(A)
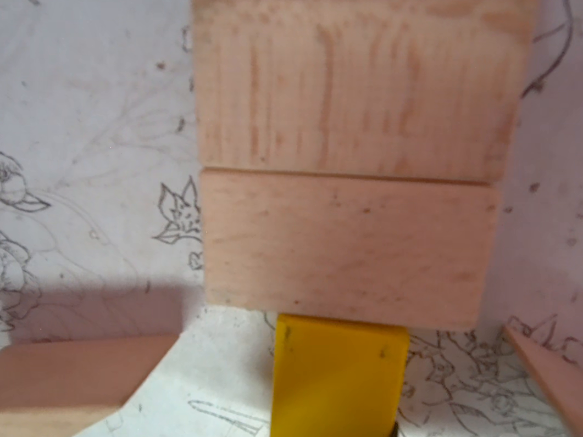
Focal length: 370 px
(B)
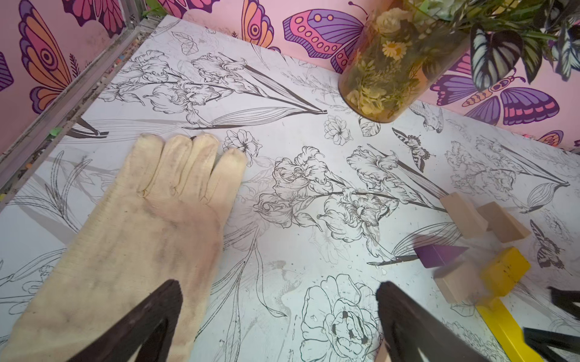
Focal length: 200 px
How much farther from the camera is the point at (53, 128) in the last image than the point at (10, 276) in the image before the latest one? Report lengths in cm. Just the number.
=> 15.3
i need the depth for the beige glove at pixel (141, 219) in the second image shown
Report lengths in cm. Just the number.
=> 21.2
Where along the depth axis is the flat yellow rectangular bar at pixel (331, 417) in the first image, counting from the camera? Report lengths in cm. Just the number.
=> 8.5
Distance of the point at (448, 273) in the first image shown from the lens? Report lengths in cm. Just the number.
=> 7.3
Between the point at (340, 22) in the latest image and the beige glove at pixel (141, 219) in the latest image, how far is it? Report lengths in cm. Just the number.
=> 46.7
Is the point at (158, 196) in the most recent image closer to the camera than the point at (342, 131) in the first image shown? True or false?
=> false
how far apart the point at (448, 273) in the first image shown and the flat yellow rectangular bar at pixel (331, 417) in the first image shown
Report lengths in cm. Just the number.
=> 4.2
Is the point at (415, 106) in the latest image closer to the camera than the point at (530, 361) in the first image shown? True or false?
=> false
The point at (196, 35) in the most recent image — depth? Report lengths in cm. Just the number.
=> 39.6
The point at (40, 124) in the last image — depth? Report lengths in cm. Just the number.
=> 28.2
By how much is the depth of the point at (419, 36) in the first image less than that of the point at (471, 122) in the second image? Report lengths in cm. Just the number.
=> 42.8
